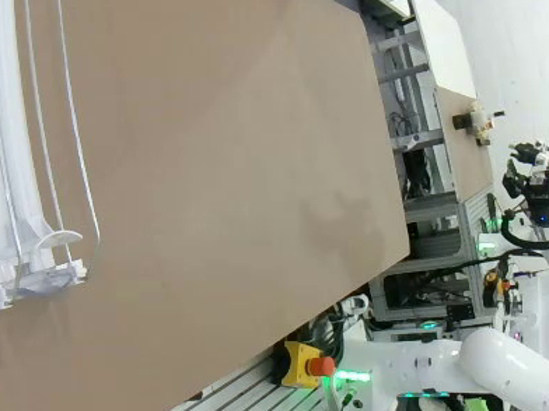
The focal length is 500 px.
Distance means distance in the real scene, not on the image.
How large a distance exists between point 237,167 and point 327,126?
0.30 metres

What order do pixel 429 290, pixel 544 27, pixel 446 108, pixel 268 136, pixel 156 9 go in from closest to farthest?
pixel 156 9
pixel 268 136
pixel 446 108
pixel 429 290
pixel 544 27

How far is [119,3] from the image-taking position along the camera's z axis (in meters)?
0.53

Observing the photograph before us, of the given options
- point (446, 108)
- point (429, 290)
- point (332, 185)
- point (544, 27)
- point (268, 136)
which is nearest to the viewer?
point (268, 136)

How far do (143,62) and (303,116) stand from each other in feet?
1.15

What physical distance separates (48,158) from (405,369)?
797mm

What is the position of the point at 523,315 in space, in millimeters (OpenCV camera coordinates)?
(1484, 622, 2717)

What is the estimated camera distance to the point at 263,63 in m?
0.77

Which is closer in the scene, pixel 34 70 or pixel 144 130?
pixel 34 70

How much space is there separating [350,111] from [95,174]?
65.3 centimetres

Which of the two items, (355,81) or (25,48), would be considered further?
(355,81)

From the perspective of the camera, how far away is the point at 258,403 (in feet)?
2.70

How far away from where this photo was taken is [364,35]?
3.842ft

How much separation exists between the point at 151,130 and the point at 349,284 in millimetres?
489

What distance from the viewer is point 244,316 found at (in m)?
0.63

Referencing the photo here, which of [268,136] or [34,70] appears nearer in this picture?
[34,70]

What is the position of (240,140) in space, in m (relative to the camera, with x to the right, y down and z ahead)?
(-0.047, -0.089, 0.686)

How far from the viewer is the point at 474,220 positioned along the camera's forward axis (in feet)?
8.66

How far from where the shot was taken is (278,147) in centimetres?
76.2

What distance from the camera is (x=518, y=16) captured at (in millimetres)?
4304

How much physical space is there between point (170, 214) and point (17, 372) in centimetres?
24.5

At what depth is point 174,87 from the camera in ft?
1.95

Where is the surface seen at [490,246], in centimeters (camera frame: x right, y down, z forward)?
(118.3, 20.2, 259.5)
